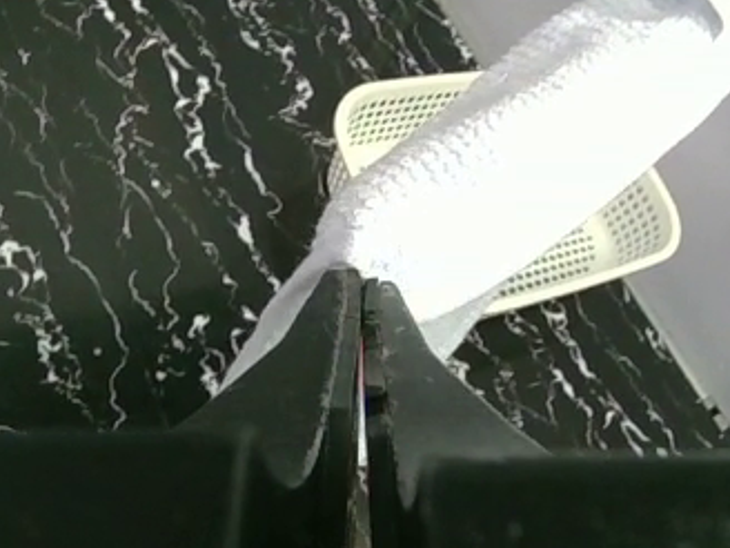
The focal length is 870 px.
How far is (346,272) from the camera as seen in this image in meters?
0.14

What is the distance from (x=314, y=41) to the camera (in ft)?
2.97

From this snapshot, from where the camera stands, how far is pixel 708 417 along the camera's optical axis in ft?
2.87

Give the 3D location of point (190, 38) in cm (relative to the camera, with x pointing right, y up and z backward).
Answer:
(-17.1, 23.0, -83.2)

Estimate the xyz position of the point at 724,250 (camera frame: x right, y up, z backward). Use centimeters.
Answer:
(37.1, 2.5, -89.0)

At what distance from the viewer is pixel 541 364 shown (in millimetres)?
815

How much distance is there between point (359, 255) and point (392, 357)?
0.173 ft

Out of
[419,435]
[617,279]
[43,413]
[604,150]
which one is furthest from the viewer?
[617,279]

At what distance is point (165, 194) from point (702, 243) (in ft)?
1.81

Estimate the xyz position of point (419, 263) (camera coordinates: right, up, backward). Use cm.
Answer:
(1.0, 0.2, -16.1)

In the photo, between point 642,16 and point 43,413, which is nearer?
point 642,16

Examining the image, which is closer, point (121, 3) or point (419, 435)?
point (419, 435)

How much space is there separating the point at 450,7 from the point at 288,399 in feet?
3.35

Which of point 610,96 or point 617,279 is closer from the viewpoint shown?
point 610,96

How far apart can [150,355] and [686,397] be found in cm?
53.0

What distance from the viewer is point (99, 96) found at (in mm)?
751

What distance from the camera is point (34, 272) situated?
648mm

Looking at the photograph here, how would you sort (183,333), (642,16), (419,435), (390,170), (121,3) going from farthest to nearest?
(121,3) → (183,333) → (642,16) → (390,170) → (419,435)

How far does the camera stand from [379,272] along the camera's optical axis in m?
0.15

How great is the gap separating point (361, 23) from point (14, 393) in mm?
557

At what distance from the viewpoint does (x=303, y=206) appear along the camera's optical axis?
0.79 m

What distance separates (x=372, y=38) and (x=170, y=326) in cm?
43.6

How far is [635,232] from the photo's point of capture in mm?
892
